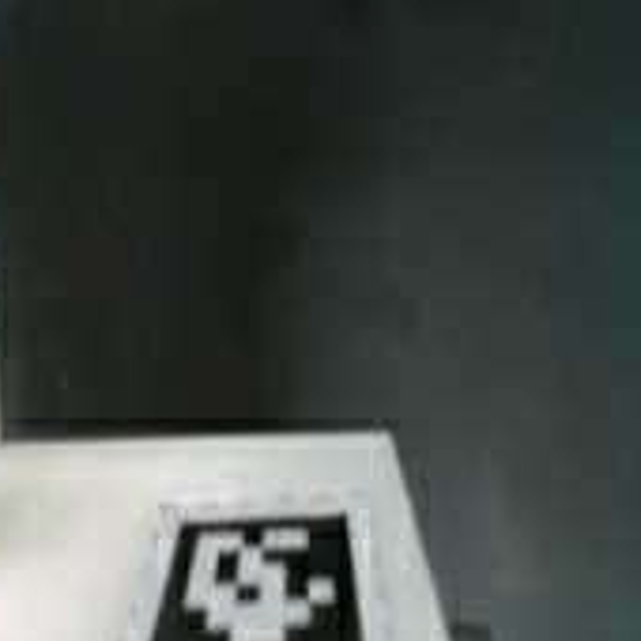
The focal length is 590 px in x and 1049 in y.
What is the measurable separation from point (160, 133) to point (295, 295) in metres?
0.035

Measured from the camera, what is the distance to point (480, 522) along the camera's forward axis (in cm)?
14.3

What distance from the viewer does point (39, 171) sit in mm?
128

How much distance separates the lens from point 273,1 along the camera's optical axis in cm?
12.4

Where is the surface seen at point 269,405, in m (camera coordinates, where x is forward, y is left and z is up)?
(0.137, 0.012, -0.011)

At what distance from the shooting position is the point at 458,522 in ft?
0.470

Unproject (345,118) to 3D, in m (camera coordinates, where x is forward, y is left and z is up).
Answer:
(0.128, -0.005, 0.024)

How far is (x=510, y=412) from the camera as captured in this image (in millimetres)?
139

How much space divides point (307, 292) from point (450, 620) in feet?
0.194

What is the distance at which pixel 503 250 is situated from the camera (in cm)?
13.4

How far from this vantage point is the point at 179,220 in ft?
0.427

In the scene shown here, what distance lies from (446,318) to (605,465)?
4.4cm

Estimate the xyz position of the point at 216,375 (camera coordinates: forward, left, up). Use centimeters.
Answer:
(13.6, 2.4, -0.7)

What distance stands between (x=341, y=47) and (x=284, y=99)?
0.044 ft

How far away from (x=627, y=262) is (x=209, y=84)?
0.095 metres

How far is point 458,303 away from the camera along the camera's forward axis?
0.444 ft

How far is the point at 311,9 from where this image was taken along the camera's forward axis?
0.409ft

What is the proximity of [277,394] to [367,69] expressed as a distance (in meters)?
0.045
